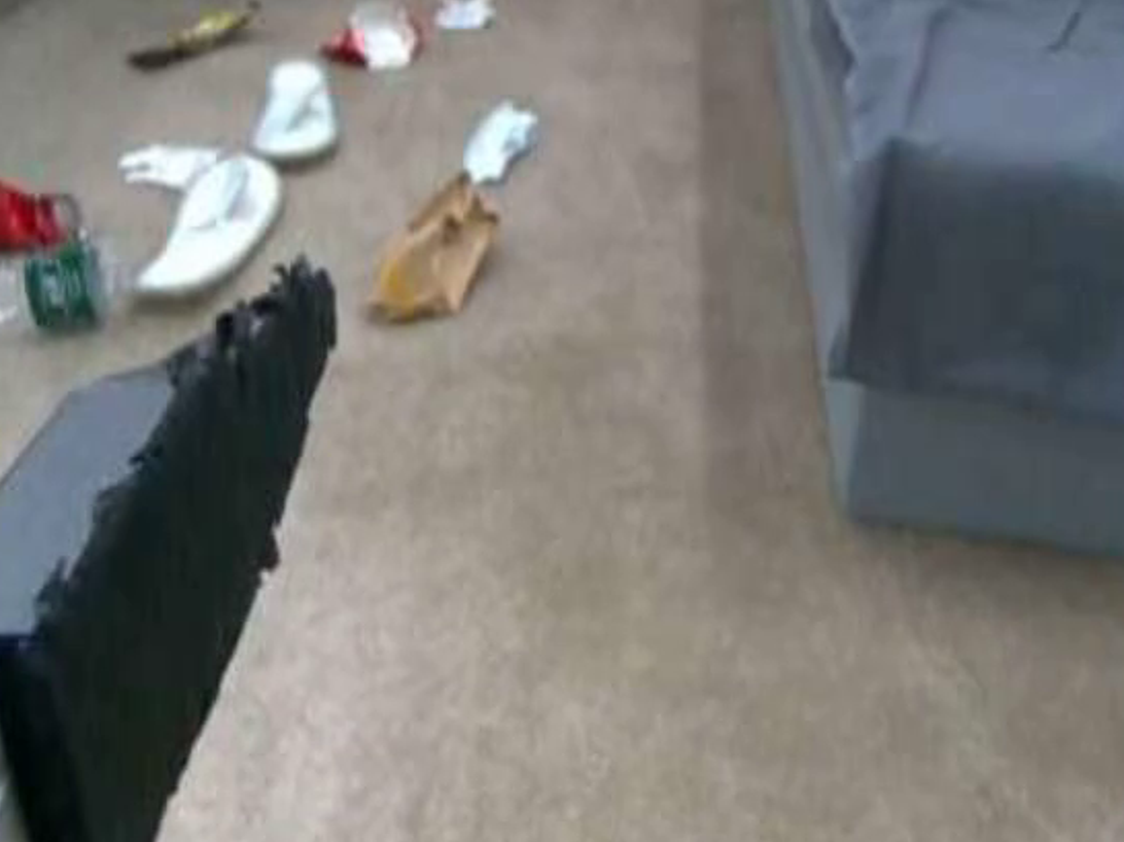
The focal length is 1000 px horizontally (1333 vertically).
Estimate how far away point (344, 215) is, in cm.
120.4
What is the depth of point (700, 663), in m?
0.762
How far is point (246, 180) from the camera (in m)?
1.185
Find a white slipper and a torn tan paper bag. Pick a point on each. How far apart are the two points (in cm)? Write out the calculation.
White slipper: pixel (231, 202), depth ≈ 115.3 cm
Torn tan paper bag: pixel (431, 264), depth ≈ 106.9 cm
Difference across the image ≈ 25.8 cm
Depth difference = 115.3 - 106.9 = 8.4 cm
Straight-line distance = sqrt(difference across the image^2 + depth difference^2) = sqrt(25.8^2 + 8.4^2) = 27.1 cm
